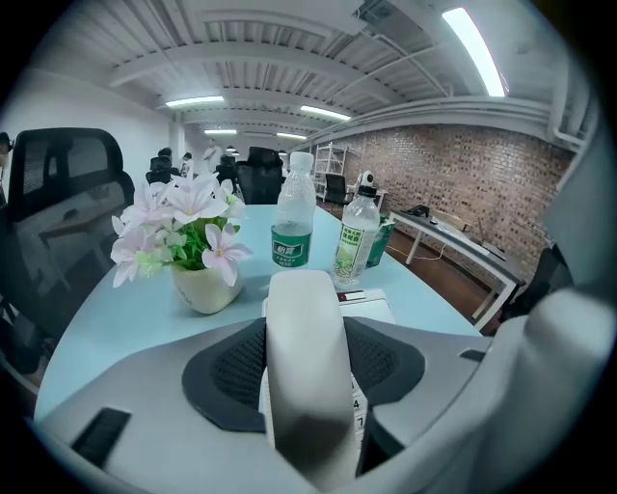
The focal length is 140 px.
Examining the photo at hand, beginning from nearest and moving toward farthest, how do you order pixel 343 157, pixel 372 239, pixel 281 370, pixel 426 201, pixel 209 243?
pixel 281 370
pixel 209 243
pixel 372 239
pixel 426 201
pixel 343 157

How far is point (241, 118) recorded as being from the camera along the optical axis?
145.18 inches

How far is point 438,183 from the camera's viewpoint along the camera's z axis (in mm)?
2189

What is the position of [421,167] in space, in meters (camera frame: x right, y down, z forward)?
(2.467, -1.707, 2.446)

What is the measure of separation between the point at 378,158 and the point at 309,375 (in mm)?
4682

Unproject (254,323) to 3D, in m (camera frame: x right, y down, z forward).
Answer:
(-0.033, 0.048, 0.081)

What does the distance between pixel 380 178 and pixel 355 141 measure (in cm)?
186.4

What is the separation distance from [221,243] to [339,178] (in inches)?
124.76

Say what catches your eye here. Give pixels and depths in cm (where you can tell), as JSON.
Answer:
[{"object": "keypad", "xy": [359, 416]}, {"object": "white handset", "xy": [307, 368], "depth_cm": 7.1}]

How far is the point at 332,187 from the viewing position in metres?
3.09

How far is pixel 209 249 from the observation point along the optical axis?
13.9 centimetres

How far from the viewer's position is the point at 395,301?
0.847ft

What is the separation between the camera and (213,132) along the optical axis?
3878 mm

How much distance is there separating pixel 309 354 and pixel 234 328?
0.151 ft

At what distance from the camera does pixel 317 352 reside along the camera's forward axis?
0.249 feet

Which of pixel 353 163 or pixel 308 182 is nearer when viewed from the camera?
pixel 308 182

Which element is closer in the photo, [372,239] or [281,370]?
[281,370]

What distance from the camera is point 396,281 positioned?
31.5 centimetres
